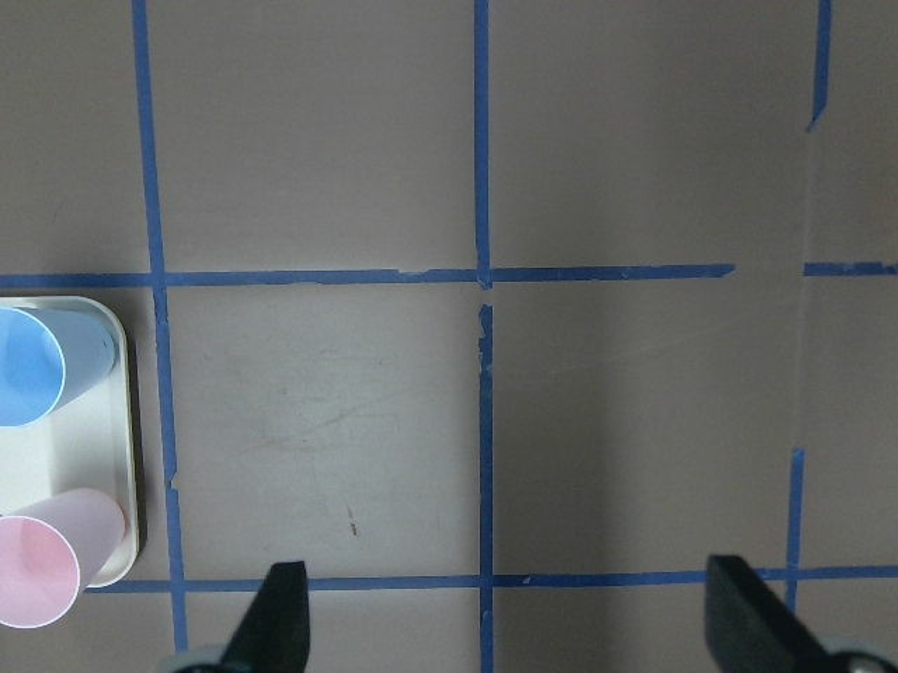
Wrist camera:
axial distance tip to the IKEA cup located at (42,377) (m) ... 0.296
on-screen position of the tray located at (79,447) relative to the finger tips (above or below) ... above
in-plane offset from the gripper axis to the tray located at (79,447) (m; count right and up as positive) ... [-0.296, -0.060]
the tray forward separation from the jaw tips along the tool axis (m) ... 0.327
